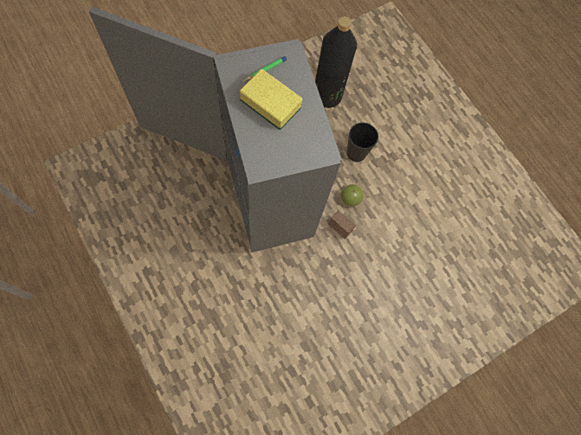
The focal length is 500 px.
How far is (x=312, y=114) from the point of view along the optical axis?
93.5 cm

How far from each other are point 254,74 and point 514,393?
1.82 meters

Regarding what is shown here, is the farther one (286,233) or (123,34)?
(286,233)

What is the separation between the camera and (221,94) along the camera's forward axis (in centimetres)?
107.6

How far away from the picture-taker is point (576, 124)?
254.1cm

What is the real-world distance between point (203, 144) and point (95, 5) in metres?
1.72

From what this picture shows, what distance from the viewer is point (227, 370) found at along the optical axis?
1.21 metres

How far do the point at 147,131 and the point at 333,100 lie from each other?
0.53 metres

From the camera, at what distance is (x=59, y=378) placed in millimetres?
1997

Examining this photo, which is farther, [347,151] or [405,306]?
[347,151]

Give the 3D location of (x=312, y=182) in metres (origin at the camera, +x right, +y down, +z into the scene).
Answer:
(0.041, -0.067, 0.954)

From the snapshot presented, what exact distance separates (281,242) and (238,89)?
476 millimetres

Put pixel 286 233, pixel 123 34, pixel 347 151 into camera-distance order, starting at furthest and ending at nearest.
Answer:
pixel 347 151 → pixel 286 233 → pixel 123 34

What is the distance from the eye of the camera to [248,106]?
932 mm

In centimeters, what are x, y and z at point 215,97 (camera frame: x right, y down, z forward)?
(-16.5, -26.3, 109.7)

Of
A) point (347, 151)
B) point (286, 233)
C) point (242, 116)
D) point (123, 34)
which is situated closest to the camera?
point (242, 116)

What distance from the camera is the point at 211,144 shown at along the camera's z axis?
1.33 metres

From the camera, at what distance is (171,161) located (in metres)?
1.38

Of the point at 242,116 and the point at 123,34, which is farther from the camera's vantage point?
the point at 123,34

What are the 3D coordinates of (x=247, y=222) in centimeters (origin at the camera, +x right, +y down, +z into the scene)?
(-11.5, 1.4, 132.8)

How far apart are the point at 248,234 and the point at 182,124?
33.2cm

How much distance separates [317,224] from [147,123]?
1.792 ft

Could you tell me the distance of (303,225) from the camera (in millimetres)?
1207
